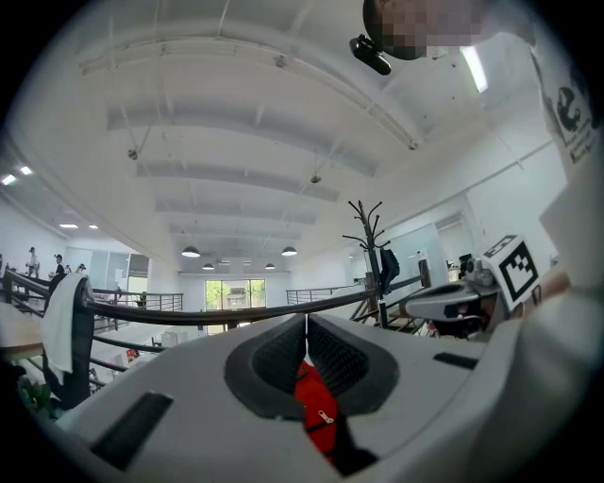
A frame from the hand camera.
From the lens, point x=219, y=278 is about 6.36 m away.
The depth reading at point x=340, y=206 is 4.30 m.
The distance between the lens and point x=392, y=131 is 1.87 m.
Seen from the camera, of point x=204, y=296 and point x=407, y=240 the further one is point x=204, y=296.
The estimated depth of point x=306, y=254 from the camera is 6.06 m.
